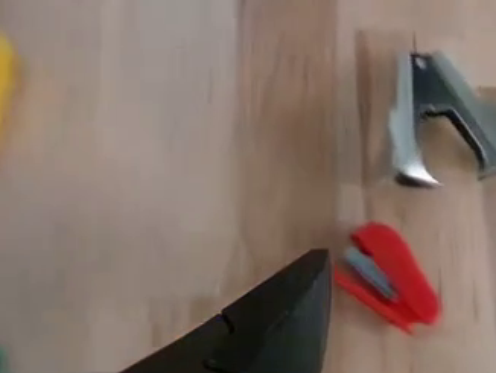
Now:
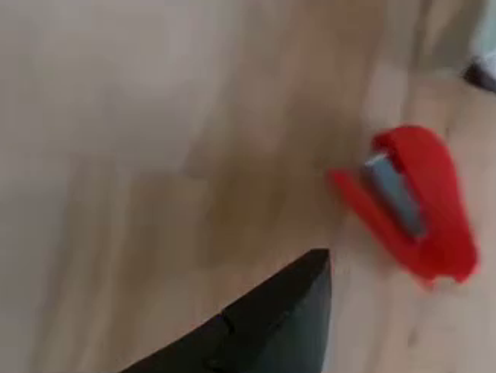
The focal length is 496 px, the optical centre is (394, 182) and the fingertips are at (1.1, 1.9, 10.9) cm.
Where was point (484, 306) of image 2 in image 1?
[462, 341]
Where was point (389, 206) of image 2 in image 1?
[368, 281]
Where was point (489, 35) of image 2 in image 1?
[405, 147]
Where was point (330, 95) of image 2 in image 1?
[313, 214]
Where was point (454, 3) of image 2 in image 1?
[381, 131]
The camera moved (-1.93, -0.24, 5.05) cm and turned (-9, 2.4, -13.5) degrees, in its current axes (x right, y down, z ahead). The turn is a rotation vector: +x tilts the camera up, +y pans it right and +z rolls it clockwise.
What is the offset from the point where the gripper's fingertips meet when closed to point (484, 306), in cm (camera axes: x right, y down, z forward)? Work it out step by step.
In image 1: (462, 341)
Lens distortion: small
Corrected for the turn = (462, 341) rotated by (9, -2.4, 13.5) degrees = (411, 267)
Disparity in x = 411 - 484 = -73 px
Pixels from centre = 411 - 394 = 17 px
Depth = (focal length * move right - pixels from centre * move ahead) / disparity = (496 * (-1.93) - 17 * 5.05) / (-73) = (-957.28 - 85.85) / (-73) = -1043.13 / (-73) = 14.3 cm
Right of the camera = (x - centre x) * depth / focal length = (484 - 394) * 14.3 / 496 = 2.6 cm
Down from the camera = (y - centre y) * depth / focal length = (306 - 182) * 14.3 / 496 = 3.6 cm
Offset = (right, down, depth) - fingertips = (2.6, 3.6, 14.3) - (1.1, 1.9, 10.9) = (1.5, 1.7, 3.4) cm
Between the fingers? no
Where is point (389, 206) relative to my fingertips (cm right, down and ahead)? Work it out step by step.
In image 1: (368, 281)
Lens distortion: small
Corrected for the turn = (368, 281) rotated by (9, -2.4, 13.5) degrees = (335, 192)
Disparity in x = 335 - 389 = -54 px
Pixels from centre = 335 - 394 = -59 px
Depth = (focal length * move right - pixels from centre * move ahead) / disparity = (496 * (-1.93) - (-59) * 5.05) / (-54) = (-957.28 - (-297.95)) / (-54) = -659.33 / (-54) = 12.2 cm
Right of the camera = (x - centre x) * depth / focal length = (389 - 394) * 12.2 / 496 = -0.1 cm
Down from the camera = (y - centre y) * depth / focal length = (206 - 182) * 12.2 / 496 = 0.6 cm
Offset = (right, down, depth) - fingertips = (-0.1, 0.6, 12.2) - (1.1, 1.9, 10.9) = (-1.2, -1.3, 1.3) cm
Between the fingers? no
